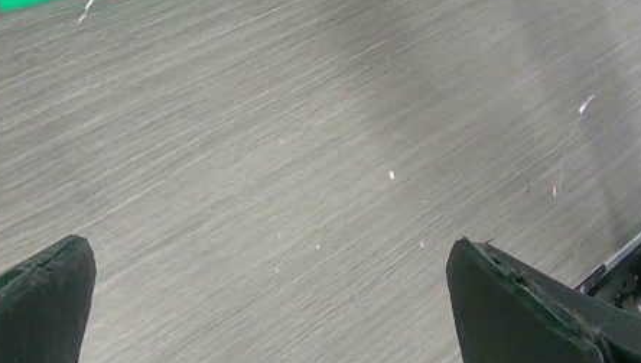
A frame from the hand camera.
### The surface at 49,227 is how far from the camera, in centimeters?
34.4 cm

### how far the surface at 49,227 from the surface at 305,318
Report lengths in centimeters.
18.3 cm

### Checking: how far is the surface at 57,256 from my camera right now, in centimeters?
12.4 cm

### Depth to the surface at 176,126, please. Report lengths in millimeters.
380 mm

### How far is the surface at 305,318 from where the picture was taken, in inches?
17.2 in

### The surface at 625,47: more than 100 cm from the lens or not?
no

